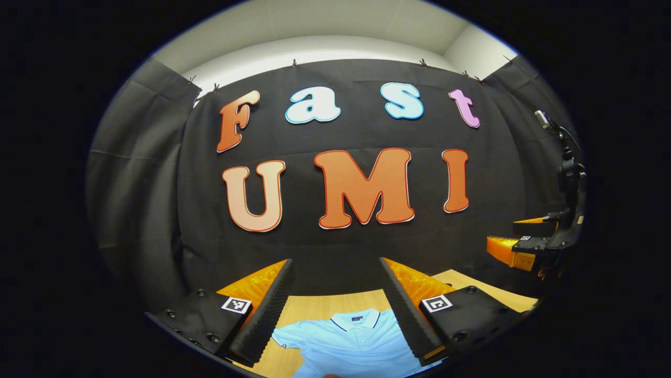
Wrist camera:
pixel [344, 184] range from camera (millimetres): 632
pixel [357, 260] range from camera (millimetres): 625
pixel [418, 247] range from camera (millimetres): 617
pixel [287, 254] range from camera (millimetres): 630
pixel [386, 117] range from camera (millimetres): 651
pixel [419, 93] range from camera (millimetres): 652
